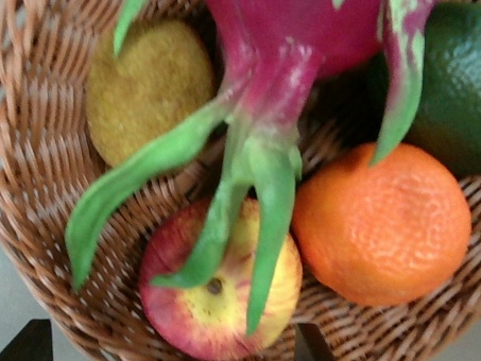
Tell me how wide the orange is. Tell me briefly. It's about 2.6in across.
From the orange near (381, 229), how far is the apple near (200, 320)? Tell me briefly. Around 3.2in, point to point.
